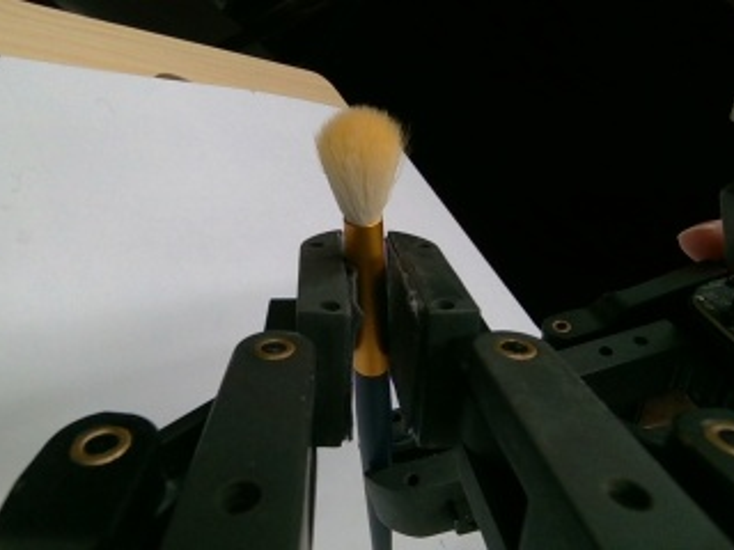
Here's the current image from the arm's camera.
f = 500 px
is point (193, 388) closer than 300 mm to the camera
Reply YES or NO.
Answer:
YES
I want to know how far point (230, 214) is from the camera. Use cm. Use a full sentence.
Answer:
The camera sees point (230, 214) at a depth of 33.3 cm.
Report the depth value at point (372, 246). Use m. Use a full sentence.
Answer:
Seen from the camera, point (372, 246) lies at a depth of 0.099 m.
